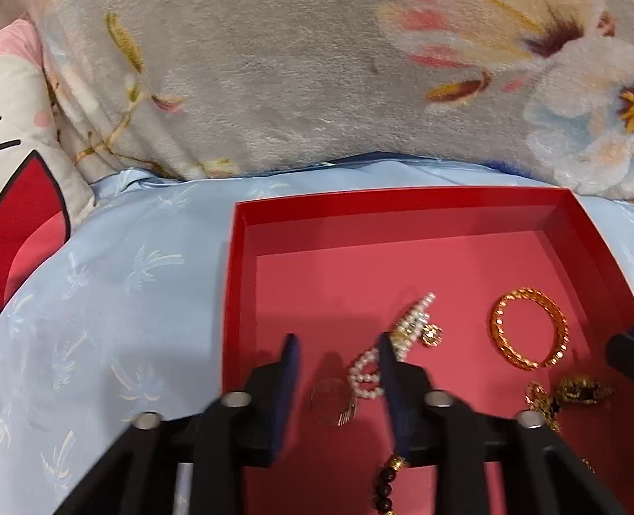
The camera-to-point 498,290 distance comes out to 18.0 centimetres.
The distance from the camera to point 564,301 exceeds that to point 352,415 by 2.6 centimetres.
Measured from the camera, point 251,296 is 17.3 centimetres away.
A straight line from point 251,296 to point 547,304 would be 19.6 centimetres long.
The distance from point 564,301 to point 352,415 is 17.2 centimetres.
